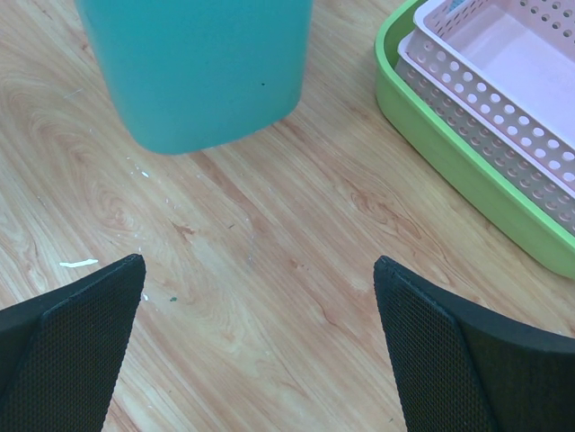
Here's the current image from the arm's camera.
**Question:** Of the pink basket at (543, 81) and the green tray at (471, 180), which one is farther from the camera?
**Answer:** pink basket

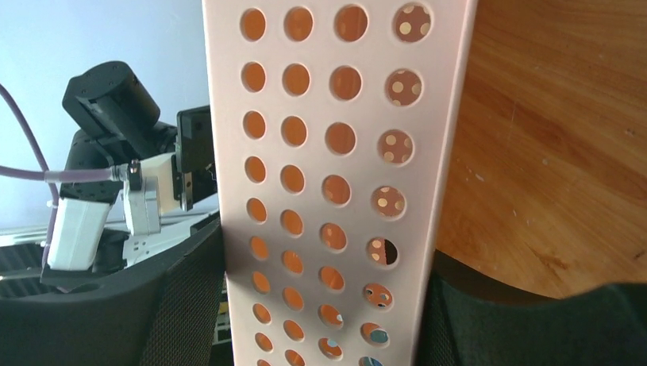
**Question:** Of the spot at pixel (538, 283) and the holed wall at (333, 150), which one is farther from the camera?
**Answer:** spot at pixel (538, 283)

